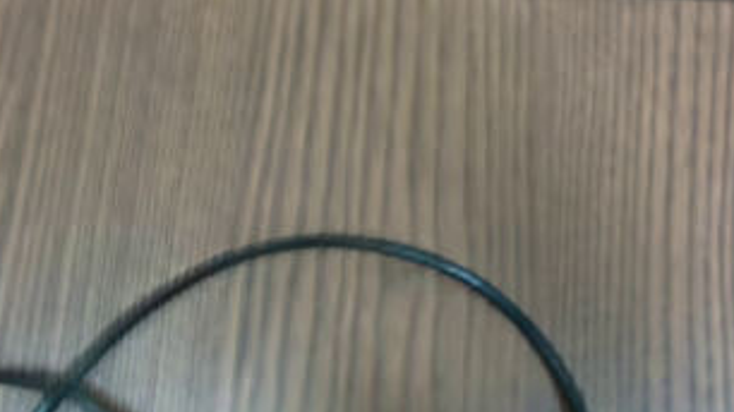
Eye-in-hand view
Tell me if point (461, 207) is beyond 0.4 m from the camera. no
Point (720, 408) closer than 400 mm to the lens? yes
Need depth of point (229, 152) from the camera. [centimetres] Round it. Looks like 30 cm.
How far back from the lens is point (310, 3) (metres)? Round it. Its depth is about 0.31 m.
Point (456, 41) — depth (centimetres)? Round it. That's 31 cm.
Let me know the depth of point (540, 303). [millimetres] Estimated at 286 mm.
